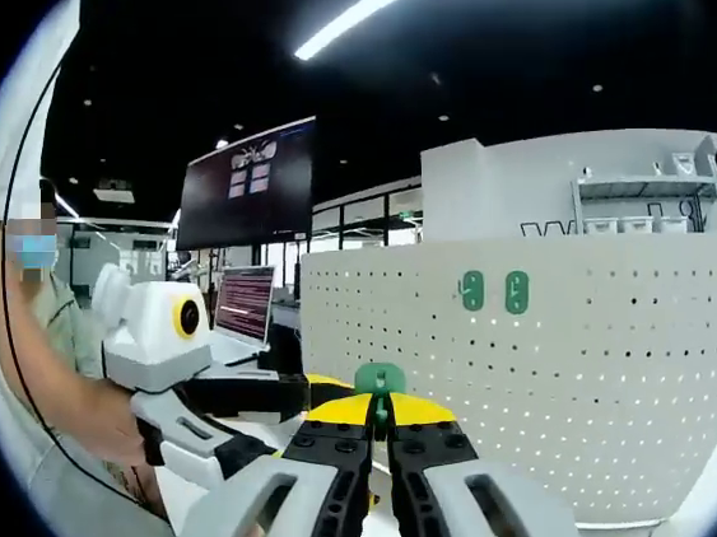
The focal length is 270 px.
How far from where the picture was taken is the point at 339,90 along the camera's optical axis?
222.2 centimetres

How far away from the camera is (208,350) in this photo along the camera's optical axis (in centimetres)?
17.0

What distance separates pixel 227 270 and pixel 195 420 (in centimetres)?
93.3

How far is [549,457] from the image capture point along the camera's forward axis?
0.617 ft

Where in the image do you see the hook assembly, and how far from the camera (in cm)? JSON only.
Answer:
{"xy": [380, 382], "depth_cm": 11.7}

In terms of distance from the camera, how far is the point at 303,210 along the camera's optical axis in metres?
0.650

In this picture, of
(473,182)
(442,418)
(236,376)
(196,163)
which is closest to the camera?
(442,418)

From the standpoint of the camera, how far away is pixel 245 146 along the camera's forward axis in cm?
74.1

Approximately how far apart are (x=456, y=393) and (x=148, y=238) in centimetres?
634.7

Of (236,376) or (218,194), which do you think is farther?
(218,194)

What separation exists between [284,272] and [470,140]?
3.850 metres

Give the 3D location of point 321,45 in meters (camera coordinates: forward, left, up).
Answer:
(1.285, 0.268, 1.440)

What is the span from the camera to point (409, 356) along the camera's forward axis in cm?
33.7

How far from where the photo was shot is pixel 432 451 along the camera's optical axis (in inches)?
2.36

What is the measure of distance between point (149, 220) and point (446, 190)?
19.731 ft

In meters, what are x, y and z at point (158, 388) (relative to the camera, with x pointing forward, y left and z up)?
(0.108, 0.113, -0.066)

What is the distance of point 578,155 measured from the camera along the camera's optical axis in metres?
1.806
